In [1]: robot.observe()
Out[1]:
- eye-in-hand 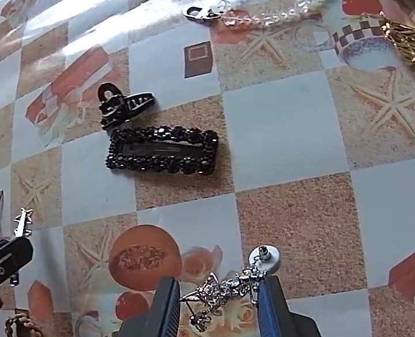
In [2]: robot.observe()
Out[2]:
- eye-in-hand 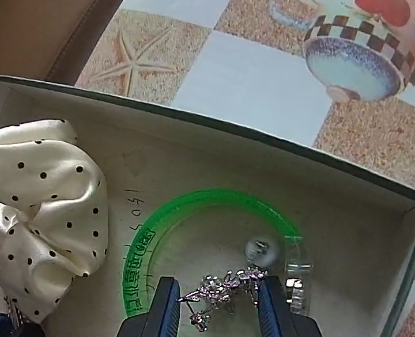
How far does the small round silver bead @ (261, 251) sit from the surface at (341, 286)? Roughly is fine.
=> Around 3 cm
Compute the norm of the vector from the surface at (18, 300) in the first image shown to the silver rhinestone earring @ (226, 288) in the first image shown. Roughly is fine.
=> Around 22 cm
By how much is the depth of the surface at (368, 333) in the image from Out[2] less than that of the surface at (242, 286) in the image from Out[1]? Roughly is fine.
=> 2 cm
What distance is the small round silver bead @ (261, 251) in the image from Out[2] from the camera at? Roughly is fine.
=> Around 13 cm
